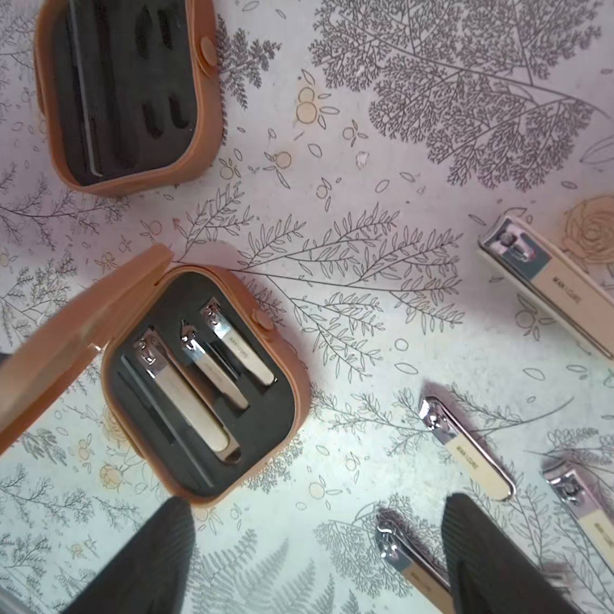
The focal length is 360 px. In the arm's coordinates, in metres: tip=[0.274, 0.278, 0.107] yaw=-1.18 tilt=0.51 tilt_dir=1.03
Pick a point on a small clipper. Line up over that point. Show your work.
Small clipper: at (533, 263)
Spot straight below the gripper: (377, 410)
Gap right in the image ~ 0.065 m
Gap up in the image ~ 0.068 m
Image right, in the arm's axes = (cos(yaw), sin(yaw)) = (cos(-1.18), sin(-1.18)) = (0.381, -0.925)
Image up, in the arm's axes = (-sin(yaw), cos(yaw)) = (0.925, 0.381)
Move = gap right * image right + gap up * image up = 0.065 * (0.381, -0.925) + 0.068 * (0.925, 0.381) = (0.088, -0.034) m
Goal = tip + move = (0.274, 0.278) + (0.088, -0.034) = (0.362, 0.244) m
Distance to move = sqrt(0.088**2 + (-0.034)**2) = 0.094 m
Lined up to begin with (within 0.02 m)? 0.094 >= 0.02, so no
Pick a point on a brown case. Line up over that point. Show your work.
Brown case: at (191, 163)
Spot straight below the gripper: (377, 410)
Gap right in the image ~ -0.096 m
Gap up in the image ~ 0.119 m
Image right, in the arm's axes = (cos(yaw), sin(yaw)) = (cos(-1.18), sin(-1.18)) = (0.381, -0.925)
Image up, in the arm's axes = (-sin(yaw), cos(yaw)) = (0.925, 0.381)
Move = gap right * image right + gap up * image up = -0.096 * (0.381, -0.925) + 0.119 * (0.925, 0.381) = (0.073, 0.134) m
Goal = tip + move = (0.274, 0.278) + (0.073, 0.134) = (0.347, 0.412) m
Distance to move = sqrt(0.073**2 + 0.134**2) = 0.153 m
Lined up to begin with (within 0.02 m)? 0.153 >= 0.02, so no
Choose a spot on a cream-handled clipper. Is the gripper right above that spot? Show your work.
Cream-handled clipper: at (565, 480)
Spot straight below the gripper: (377, 410)
Gap right in the image ~ 0.082 m
Gap up in the image ~ -0.018 m
Image right, in the arm's axes = (cos(yaw), sin(yaw)) = (cos(-1.18), sin(-1.18)) = (0.381, -0.925)
Image up, in the arm's axes = (-sin(yaw), cos(yaw)) = (0.925, 0.381)
Move = gap right * image right + gap up * image up = 0.082 * (0.381, -0.925) + (-0.018) * (0.925, 0.381) = (0.015, -0.083) m
Goal = tip + move = (0.274, 0.278) + (0.015, -0.083) = (0.289, 0.195) m
Distance to move = sqrt(0.015**2 + (-0.083)**2) = 0.084 m
Lined up (within 0.02 m)? 0.084 >= 0.02, so no
